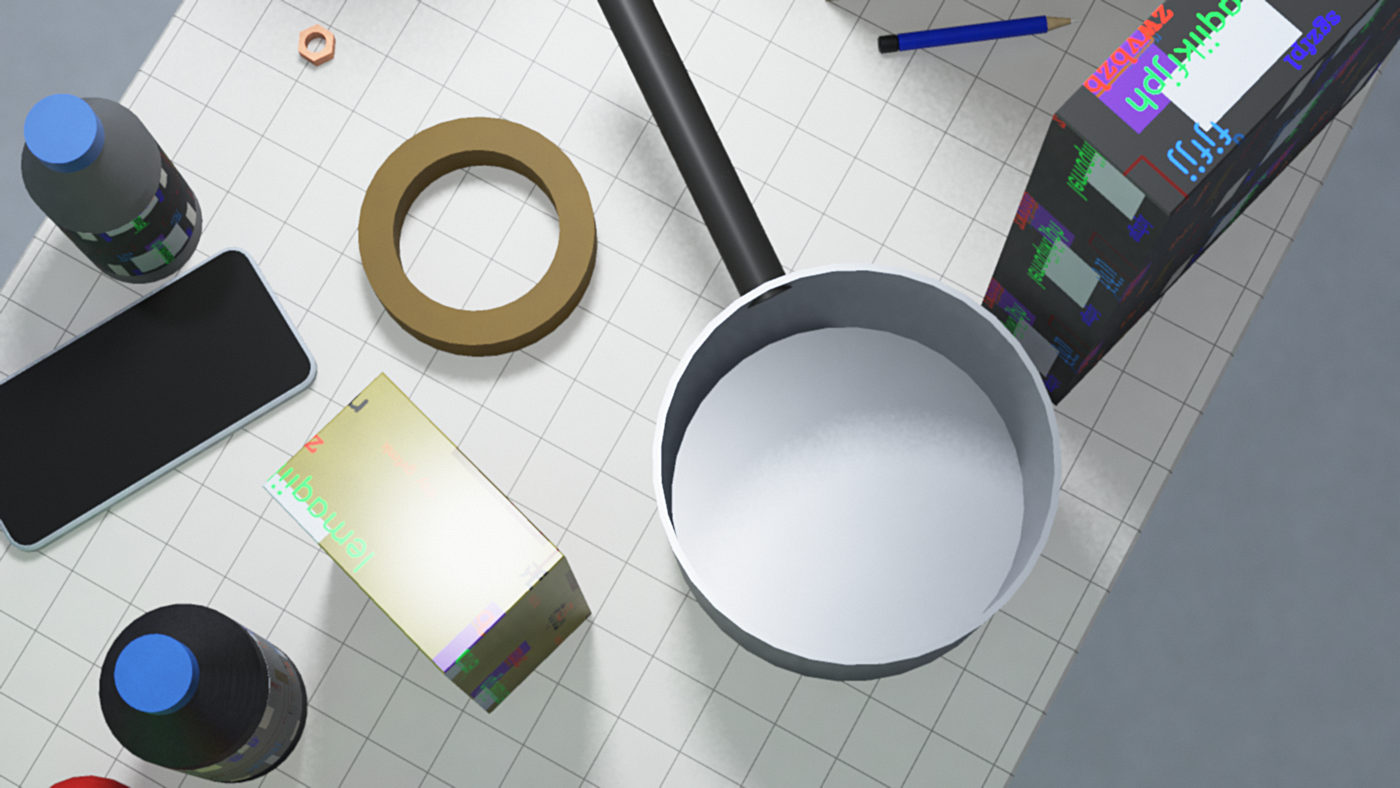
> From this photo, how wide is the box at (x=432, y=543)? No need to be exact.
6 centimeters.
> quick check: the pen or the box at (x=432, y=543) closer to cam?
The box.
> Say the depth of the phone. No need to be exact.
112 centimeters.
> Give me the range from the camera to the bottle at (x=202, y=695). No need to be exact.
97 centimeters.
